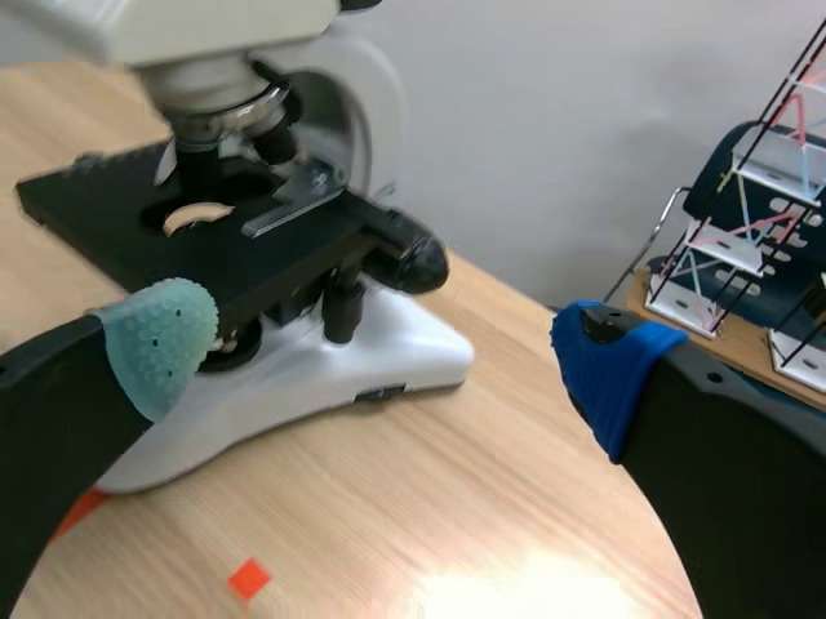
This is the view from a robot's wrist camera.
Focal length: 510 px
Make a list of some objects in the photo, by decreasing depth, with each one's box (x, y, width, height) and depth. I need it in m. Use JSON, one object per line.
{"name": "white tiered rack", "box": [645, 21, 181, 370], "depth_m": 0.938}
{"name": "red square sticker", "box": [228, 558, 43, 43], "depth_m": 0.312}
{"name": "white microscope", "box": [1, 0, 473, 493], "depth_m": 0.292}

